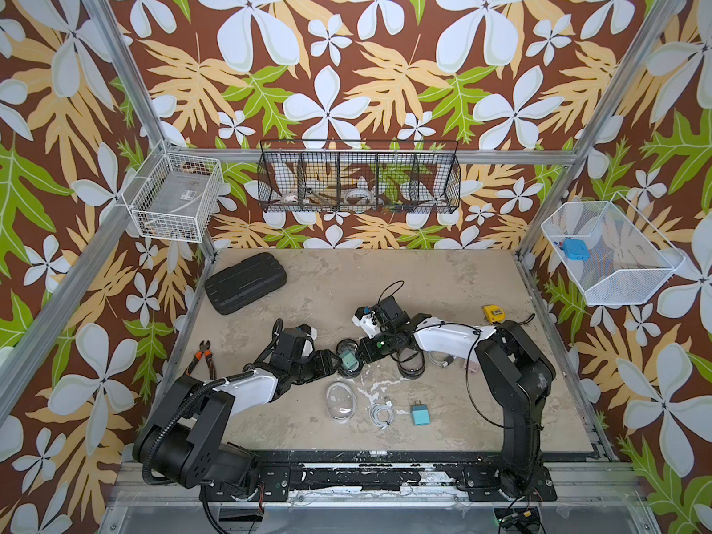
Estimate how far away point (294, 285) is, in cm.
113.7
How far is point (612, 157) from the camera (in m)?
0.848
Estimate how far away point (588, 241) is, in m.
0.895
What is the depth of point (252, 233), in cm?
121.0
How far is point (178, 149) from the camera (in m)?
0.939
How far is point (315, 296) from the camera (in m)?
1.111
